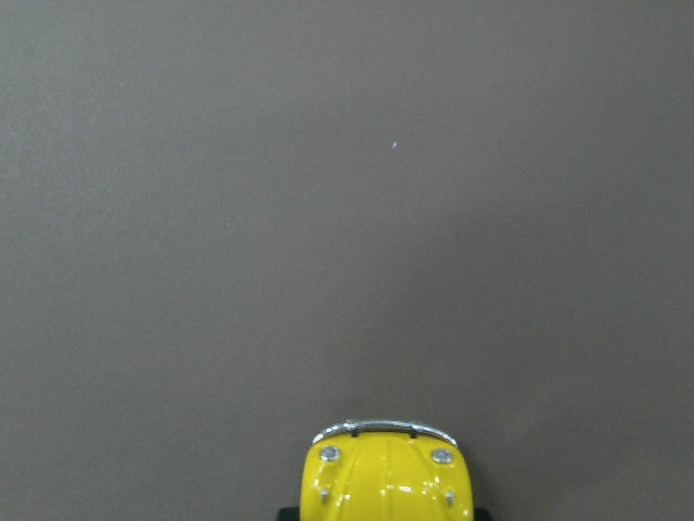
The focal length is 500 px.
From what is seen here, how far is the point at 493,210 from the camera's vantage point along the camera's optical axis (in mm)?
175

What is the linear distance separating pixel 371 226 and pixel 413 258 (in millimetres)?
19

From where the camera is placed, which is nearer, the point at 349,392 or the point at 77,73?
the point at 349,392

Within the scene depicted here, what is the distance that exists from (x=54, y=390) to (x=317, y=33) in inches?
6.18

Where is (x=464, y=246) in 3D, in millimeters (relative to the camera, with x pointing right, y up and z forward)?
(41, 5, 173)

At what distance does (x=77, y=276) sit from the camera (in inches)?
6.92

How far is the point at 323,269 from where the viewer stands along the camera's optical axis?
174mm

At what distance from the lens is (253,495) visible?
16.2 centimetres

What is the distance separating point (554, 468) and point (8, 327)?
0.189m

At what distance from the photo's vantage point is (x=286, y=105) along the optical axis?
0.603 feet

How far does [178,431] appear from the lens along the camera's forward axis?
0.545 feet

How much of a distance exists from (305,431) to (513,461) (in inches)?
2.66

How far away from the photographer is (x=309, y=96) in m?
0.184

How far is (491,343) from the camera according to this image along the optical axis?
0.168m

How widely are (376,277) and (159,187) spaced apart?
0.084 metres

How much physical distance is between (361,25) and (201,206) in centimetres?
9.0

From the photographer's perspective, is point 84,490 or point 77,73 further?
point 77,73

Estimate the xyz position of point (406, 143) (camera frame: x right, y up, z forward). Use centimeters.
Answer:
(2.1, 4.2, 18.0)

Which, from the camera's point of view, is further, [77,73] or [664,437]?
[77,73]

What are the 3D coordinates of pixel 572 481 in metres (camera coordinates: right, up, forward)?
(0.071, -0.069, 0.159)

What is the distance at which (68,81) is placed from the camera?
0.188 metres
